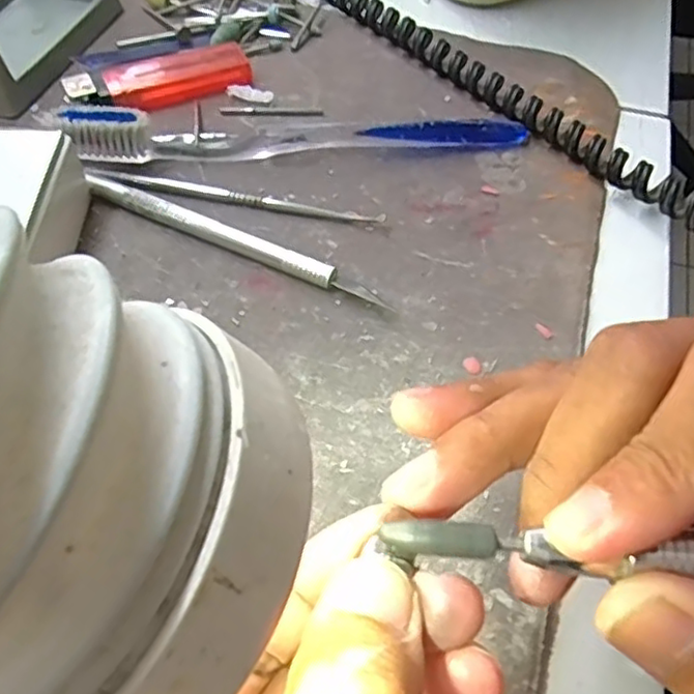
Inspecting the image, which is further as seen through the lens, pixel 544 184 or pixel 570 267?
pixel 544 184

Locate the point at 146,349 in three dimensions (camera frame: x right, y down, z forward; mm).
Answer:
(-24, 0, 81)

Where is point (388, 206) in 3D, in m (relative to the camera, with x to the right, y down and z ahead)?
(0.016, -0.055, 0.264)

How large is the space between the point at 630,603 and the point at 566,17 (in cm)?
34.5

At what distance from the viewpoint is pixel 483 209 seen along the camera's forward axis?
263 millimetres

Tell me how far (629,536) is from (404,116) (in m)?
0.232

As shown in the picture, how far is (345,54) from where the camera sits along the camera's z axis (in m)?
0.324

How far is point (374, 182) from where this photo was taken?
0.271 metres

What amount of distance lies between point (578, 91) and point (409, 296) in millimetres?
150

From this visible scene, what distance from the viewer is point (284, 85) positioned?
0.307 m

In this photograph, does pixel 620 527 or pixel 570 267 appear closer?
pixel 620 527

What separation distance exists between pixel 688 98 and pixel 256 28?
1501mm

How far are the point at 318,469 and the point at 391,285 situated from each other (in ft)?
0.248

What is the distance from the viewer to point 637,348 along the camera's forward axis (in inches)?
4.82

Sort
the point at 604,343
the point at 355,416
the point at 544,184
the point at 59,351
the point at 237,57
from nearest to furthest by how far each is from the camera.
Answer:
1. the point at 59,351
2. the point at 604,343
3. the point at 355,416
4. the point at 544,184
5. the point at 237,57

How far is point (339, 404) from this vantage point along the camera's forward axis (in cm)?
21.1

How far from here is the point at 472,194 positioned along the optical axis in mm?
268

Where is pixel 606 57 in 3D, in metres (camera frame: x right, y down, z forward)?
(0.145, -0.162, 0.377)

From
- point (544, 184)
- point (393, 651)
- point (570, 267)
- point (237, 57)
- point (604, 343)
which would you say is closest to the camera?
point (393, 651)

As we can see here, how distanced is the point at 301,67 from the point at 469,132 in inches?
3.58

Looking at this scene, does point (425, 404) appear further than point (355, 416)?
No

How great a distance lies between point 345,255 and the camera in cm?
24.8

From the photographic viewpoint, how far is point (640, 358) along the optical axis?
0.122m
